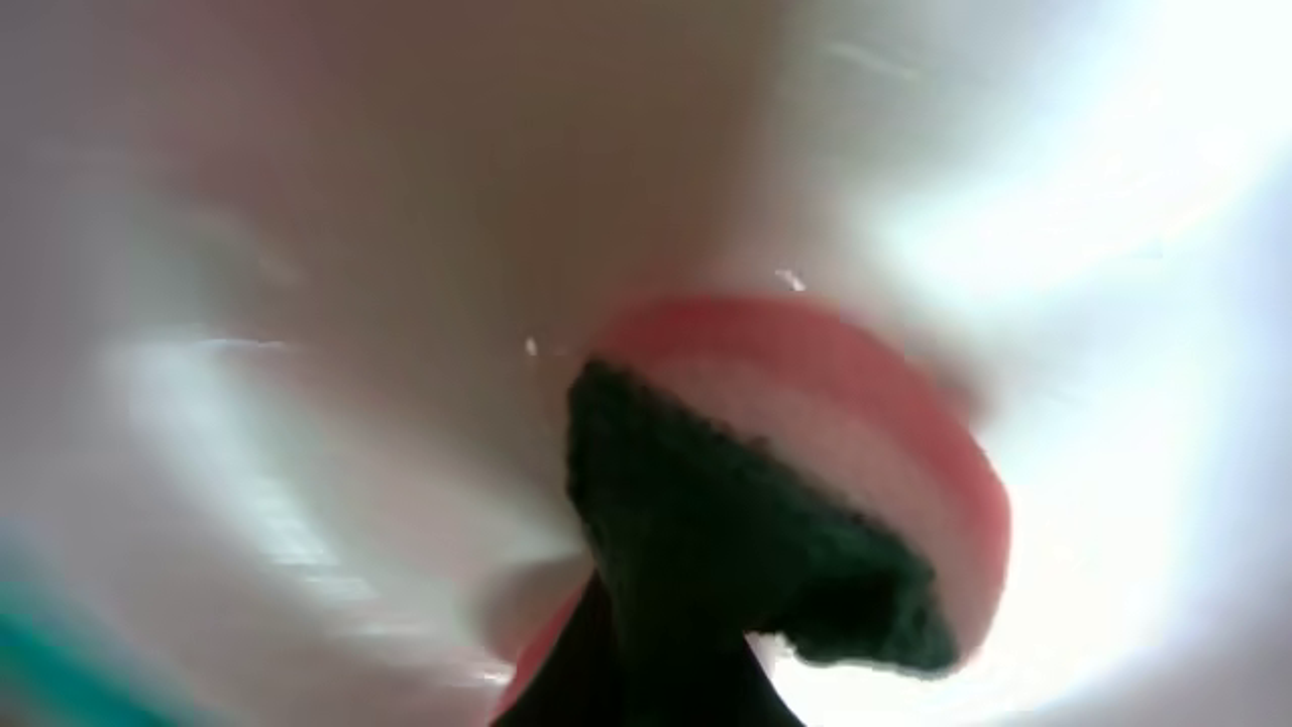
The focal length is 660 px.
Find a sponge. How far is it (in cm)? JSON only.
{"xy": [788, 493], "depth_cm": 8.1}
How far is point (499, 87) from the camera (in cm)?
6.4
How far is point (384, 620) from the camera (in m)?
0.11
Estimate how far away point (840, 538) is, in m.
0.08
